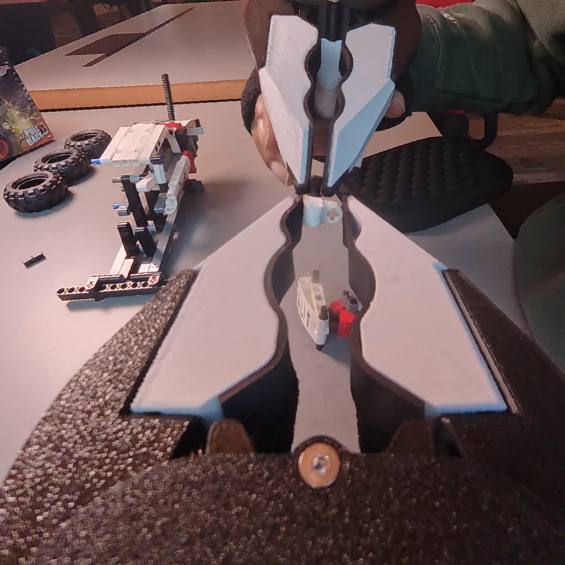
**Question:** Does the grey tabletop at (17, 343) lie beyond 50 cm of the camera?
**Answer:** no

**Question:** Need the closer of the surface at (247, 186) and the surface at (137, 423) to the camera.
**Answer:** the surface at (137, 423)

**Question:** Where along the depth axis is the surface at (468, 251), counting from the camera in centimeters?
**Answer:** 28.8 cm

